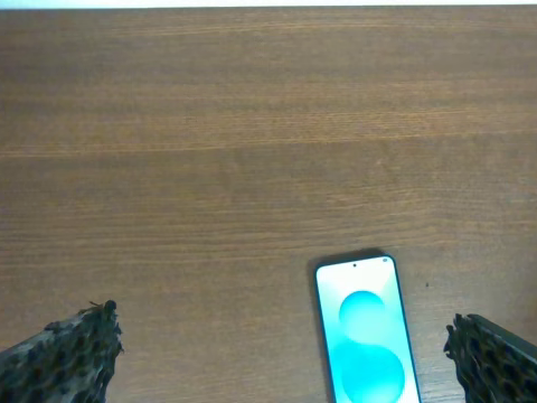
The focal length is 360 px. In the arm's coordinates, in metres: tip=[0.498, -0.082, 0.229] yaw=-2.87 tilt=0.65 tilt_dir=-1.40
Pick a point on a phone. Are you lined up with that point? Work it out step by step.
Phone: at (371, 367)
Where the gripper would land, going straight down: (269, 289)
Offset right in the picture ≈ 0.091 m
Offset up in the picture ≈ -0.066 m
Picture right, in the arm's axes = (cos(yaw), sin(yaw)) = (cos(-2.87), sin(-2.87)) = (-0.963, -0.268)
Picture up, in the arm's axes = (-sin(yaw), cos(yaw)) = (0.268, -0.963)
Move = offset right * picture right + offset up * picture up = 0.091 * (-0.963, -0.268) + (-0.066) * (0.268, -0.963) = (-0.105, 0.039) m
Goal = tip + move = (0.498, -0.082) + (-0.105, 0.039) = (0.393, -0.043) m
Distance to move = sqrt((-0.105)^2 + 0.039^2) = 0.112 m
Lined up (within 0.02 m)? 0.112 >= 0.02, so no
